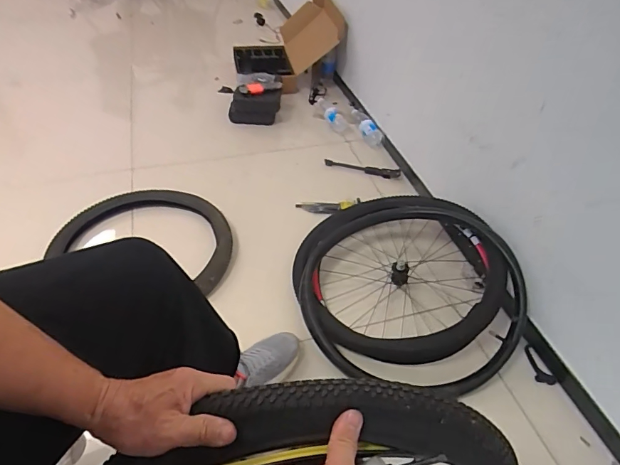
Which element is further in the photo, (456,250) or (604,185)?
(456,250)

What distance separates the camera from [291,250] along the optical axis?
3.972 feet

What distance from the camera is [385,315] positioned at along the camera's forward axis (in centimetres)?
108.1

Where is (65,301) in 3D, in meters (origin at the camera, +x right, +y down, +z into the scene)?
(-0.358, 0.100, 0.619)

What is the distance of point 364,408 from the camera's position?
39.9 cm

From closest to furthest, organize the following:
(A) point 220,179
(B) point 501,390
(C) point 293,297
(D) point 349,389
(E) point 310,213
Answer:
(D) point 349,389, (B) point 501,390, (C) point 293,297, (E) point 310,213, (A) point 220,179

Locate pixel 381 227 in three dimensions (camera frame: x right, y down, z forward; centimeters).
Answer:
(21.6, -1.5, 126.8)

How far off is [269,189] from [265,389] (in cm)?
110.6

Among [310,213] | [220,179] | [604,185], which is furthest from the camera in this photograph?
[220,179]

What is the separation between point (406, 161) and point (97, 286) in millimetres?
1053

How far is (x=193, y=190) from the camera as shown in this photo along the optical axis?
1414 mm

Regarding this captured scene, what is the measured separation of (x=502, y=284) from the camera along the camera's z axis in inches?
39.83

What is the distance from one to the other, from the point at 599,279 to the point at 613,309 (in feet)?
0.20

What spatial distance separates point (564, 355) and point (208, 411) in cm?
84.5

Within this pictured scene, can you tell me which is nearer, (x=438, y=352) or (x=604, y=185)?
(x=604, y=185)

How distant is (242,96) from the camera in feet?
5.34

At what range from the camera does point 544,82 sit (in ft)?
2.67

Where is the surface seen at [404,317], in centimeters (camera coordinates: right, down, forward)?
(23.9, 21.4, 107.1)

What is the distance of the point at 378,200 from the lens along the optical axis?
4.170ft

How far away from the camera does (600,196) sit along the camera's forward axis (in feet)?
2.58

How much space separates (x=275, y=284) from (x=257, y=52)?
4.588 ft

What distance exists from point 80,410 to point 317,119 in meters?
1.54

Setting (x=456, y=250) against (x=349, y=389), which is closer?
(x=349, y=389)
